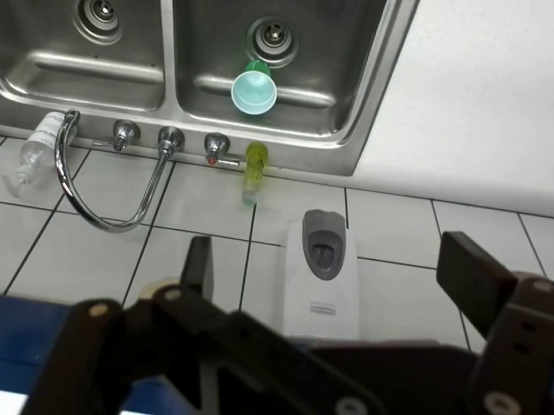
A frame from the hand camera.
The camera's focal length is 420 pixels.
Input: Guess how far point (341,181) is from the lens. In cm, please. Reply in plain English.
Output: Relative to the camera, point (341,181) sits at a depth of 100.3 centimetres.
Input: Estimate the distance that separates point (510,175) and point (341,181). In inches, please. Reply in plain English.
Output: A straight line from point (510,175) to point (341,181) would be 14.1 inches long.
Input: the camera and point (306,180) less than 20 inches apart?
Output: No.
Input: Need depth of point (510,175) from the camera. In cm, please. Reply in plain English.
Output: Point (510,175) is at a depth of 95.6 centimetres.
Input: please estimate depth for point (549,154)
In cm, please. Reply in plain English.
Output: In this image, the depth of point (549,154) is roughly 90.7 centimetres.
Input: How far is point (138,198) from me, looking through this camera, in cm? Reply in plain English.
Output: The distance from the camera to point (138,198) is 89.2 centimetres.
